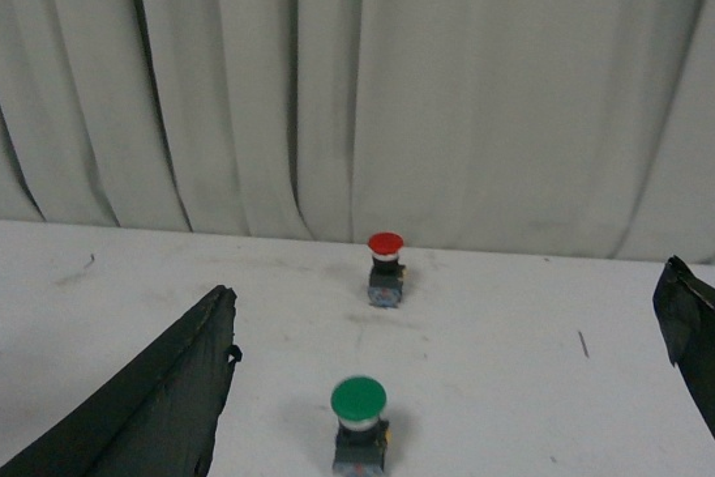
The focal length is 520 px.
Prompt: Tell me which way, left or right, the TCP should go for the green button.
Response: left

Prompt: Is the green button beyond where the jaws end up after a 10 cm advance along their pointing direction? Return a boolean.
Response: true

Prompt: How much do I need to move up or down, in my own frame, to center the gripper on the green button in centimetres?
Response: down: 23.9 cm

